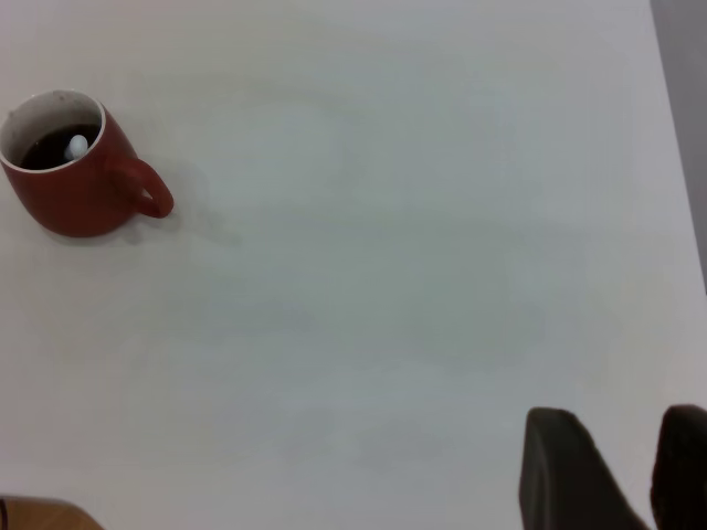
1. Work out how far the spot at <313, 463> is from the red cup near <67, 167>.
~277 mm.
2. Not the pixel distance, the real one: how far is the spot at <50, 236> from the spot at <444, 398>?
~343 mm.
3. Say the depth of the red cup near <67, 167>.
~494 mm.
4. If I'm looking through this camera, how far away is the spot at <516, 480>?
~464 mm.
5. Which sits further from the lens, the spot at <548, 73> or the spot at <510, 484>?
The spot at <548, 73>.
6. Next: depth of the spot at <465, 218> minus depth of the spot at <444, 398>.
~76 mm.
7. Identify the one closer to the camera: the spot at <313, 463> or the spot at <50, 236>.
The spot at <313, 463>.
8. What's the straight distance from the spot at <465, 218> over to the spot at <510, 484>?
~218 mm.
